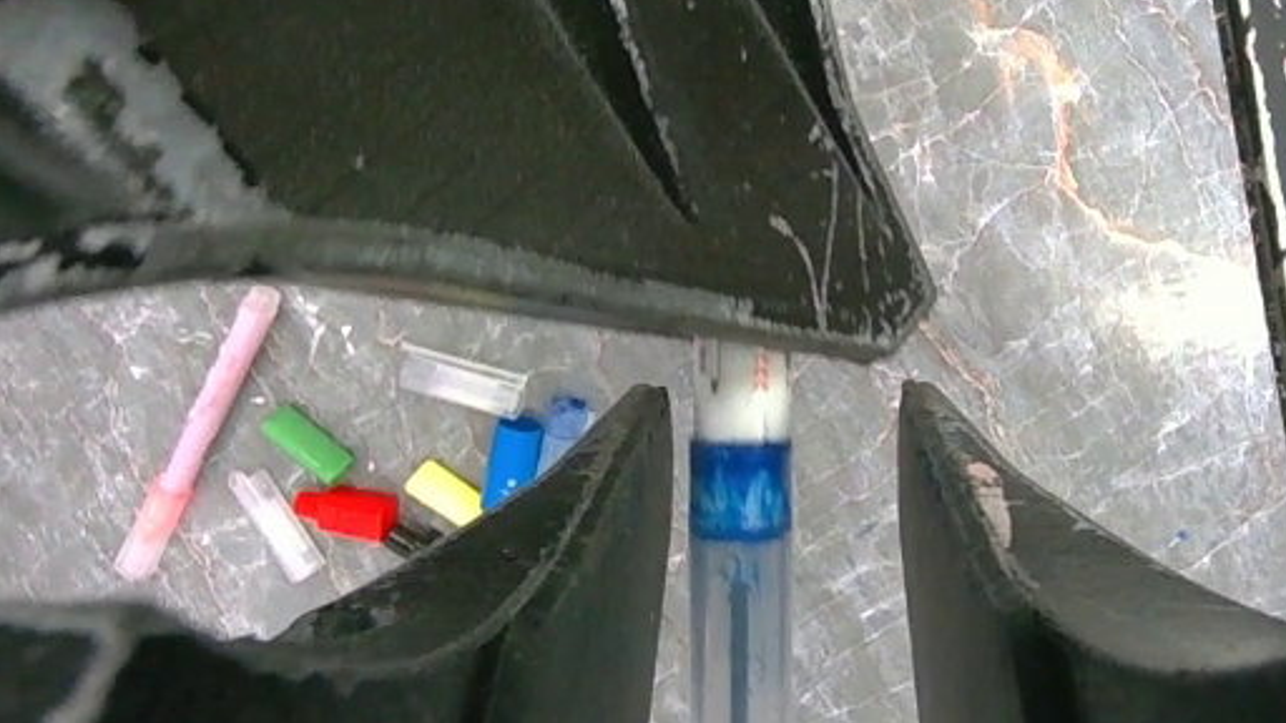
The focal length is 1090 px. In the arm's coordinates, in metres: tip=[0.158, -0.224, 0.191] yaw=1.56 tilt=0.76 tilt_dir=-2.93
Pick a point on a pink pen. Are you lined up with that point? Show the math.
Pink pen: at (162, 510)
Spot straight below the gripper: (781, 404)
Error right in the picture ≈ -0.258 m
Error up in the picture ≈ -0.096 m
Picture right, in the arm's axes = (cos(yaw), sin(yaw)) = (cos(1.56), sin(1.56)) = (0.011, 1.000)
Picture up, in the arm's axes = (-sin(yaw), cos(yaw)) = (-1.000, 0.011)
Move = error right * picture right + error up * picture up = -0.258 * (0.011, 1.000) + (-0.096) * (-1.000, 0.011) = (0.093, -0.259) m
Target = tip + move = (0.158, -0.224) + (0.093, -0.259) = (0.251, -0.483) m
Distance to move = sqrt(0.093^2 + (-0.259)^2) = 0.275 m
Lined up (within 0.02 m)? 0.275 >= 0.02, so no
